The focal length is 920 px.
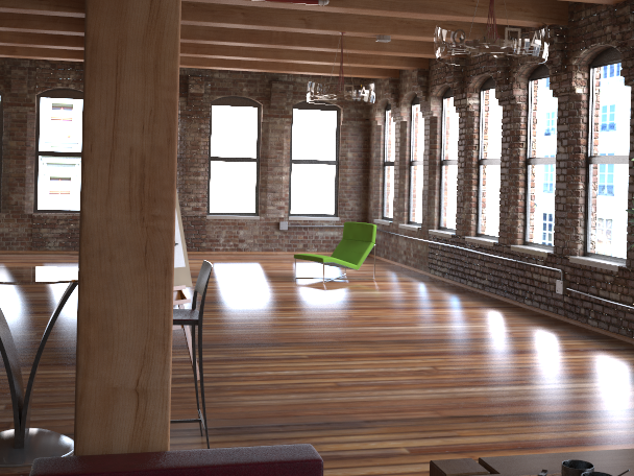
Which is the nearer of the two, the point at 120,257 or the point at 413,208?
the point at 120,257

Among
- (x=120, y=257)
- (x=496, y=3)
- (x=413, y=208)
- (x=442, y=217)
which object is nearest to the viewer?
(x=120, y=257)

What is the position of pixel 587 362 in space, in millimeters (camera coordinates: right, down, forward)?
(2206, 1015, 7508)

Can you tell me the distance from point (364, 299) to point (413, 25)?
10.8 feet

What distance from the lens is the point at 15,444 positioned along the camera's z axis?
15.6 feet

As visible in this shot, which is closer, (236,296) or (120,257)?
(120,257)

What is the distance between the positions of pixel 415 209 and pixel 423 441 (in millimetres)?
9980

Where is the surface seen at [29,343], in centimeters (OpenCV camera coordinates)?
(-238, 87, 787)

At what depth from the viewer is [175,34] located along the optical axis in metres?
2.92

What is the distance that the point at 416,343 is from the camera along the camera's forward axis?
8205 mm

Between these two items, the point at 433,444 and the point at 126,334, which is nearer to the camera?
the point at 126,334

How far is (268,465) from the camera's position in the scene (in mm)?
2857

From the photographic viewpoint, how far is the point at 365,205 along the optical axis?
56.6ft

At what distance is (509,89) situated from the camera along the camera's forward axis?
36.0 ft

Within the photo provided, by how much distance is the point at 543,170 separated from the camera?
10564 millimetres

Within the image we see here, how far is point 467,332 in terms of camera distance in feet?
29.1

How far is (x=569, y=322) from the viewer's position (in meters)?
9.57

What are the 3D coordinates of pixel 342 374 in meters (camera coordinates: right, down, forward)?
(0.19, 1.00, 6.92)

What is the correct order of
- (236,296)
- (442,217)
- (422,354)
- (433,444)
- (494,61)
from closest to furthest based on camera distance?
(433,444) < (494,61) < (422,354) < (236,296) < (442,217)

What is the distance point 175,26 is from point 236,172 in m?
14.0

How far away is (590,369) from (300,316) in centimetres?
332

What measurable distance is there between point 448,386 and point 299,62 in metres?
7.96

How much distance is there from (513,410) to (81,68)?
12.0 m
